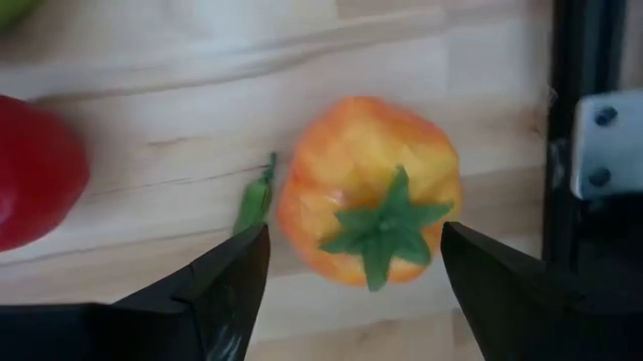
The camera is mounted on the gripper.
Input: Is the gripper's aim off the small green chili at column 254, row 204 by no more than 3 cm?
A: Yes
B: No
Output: B
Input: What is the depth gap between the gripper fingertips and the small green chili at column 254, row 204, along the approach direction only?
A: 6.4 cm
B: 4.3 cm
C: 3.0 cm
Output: A
